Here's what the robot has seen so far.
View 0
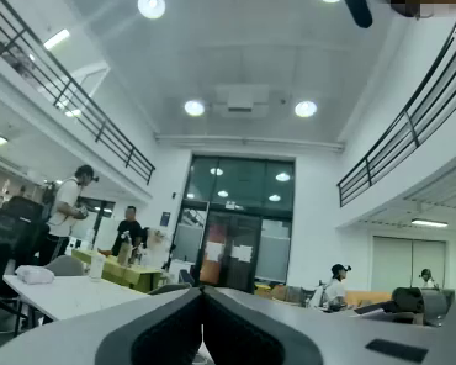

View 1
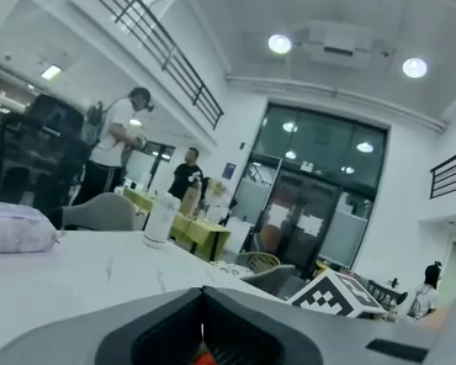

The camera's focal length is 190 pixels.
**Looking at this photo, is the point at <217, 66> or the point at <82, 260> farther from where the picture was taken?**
My answer is the point at <217, 66>.

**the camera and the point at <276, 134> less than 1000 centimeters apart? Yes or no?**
yes

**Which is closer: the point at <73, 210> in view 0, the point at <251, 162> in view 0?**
I'd say the point at <73, 210> in view 0.

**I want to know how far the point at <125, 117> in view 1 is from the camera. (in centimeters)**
Roughly 151 centimeters from the viewpoint.

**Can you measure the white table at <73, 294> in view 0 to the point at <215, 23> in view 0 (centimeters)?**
Around 507 centimeters, point to point.

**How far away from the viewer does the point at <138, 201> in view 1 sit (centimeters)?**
184 centimeters, roughly.

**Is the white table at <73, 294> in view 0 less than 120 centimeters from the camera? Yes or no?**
yes

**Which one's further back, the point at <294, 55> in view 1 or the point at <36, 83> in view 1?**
The point at <294, 55> in view 1, I'd say.

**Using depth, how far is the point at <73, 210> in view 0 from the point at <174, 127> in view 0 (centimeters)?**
Around 557 centimeters.

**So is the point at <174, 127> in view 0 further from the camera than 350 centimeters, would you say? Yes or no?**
yes

